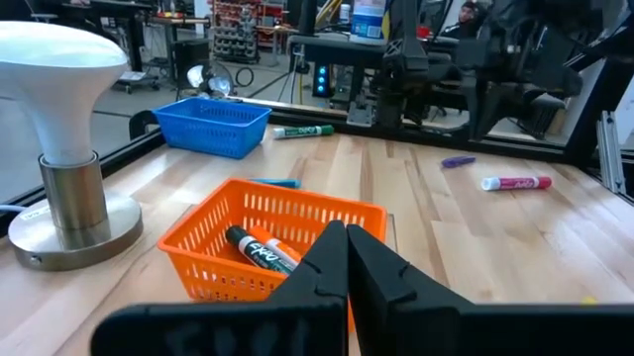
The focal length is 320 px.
Input: Depth ordering question: the orange bin near 268,232 in front of point 453,166 relative to the camera?
A: Yes
B: No
Output: A: Yes
Input: Depth ordering question: point 415,287 in front of point 466,157 relative to the camera?
A: Yes
B: No
Output: A: Yes
Input: Depth ordering question: point 229,57 in front of point 550,210 relative to the camera?
A: No
B: Yes
Output: A: No
Input: Depth ordering question: point 204,131 in front of point 493,268 relative to the camera?
A: No
B: Yes
Output: A: No
Input: Now find how far the orange bin near 268,232 is from point 415,287.
A: 11.7 cm
B: 24.4 cm
Output: B: 24.4 cm
